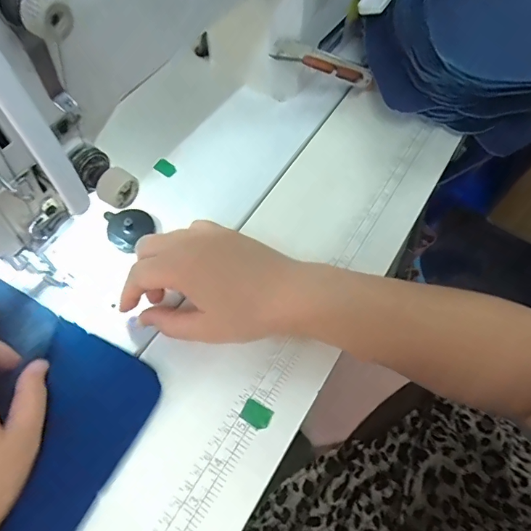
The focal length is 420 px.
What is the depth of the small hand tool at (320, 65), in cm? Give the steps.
Edge pixels: (271, 51), (370, 84)
True size across the view: about 9.8 cm
Apparent size = sqrt((370 - 271)^2 + (84 - 51)^2) = 104 px
Depth = focal length * true size / apparent size = 420 * 9.8 / 104 = 39.6 cm
